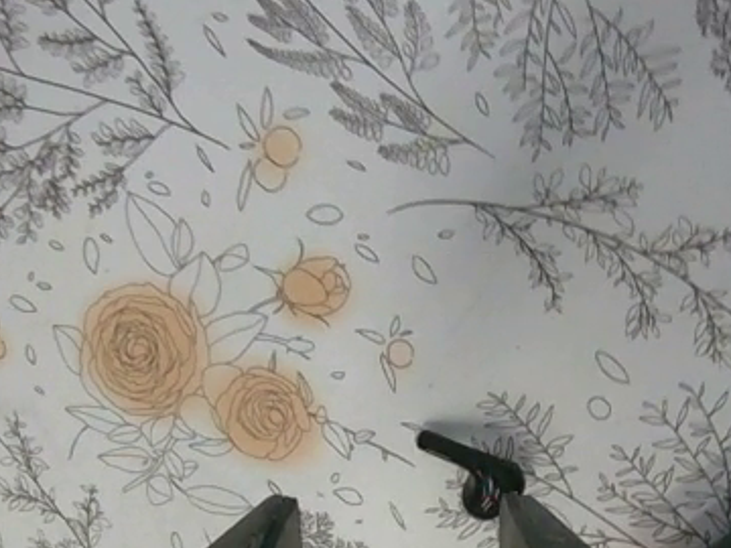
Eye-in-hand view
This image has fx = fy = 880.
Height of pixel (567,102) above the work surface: 0 cm
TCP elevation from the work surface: 9 cm
